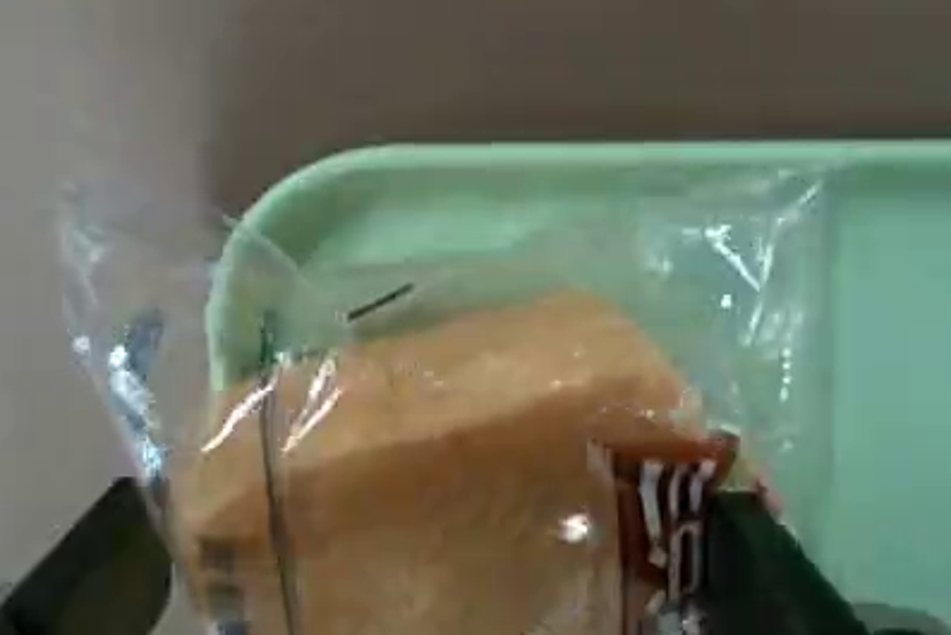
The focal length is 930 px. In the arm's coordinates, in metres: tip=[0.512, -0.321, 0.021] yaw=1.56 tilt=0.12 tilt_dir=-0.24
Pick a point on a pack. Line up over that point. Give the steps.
Pack: at (444, 513)
Spot straight below the gripper: (446, 494)
Offset right in the image ≈ 0.003 m
Offset up in the image ≈ 0.012 m, ignoring height (the point only appears below the landing spot because of the viewpoint)
Image right, in the arm's axes = (cos(yaw), sin(yaw)) = (cos(1.56), sin(1.56)) = (0.011, 1.000)
Image up, in the arm's axes = (-sin(yaw), cos(yaw)) = (-1.000, 0.011)
Move = offset right × image right + offset up × image up = 0.003 × (0.011, 1.000) + 0.012 × (-1.000, 0.011) = (-0.012, 0.003) m
Goal = tip + move = (0.512, -0.321) + (-0.012, 0.003) = (0.500, -0.318) m
Distance to move = √((-0.012)² + 0.003²) = 0.012 m
Lined up before moving (within 0.02 m)? 0.012 < 0.02, so yes
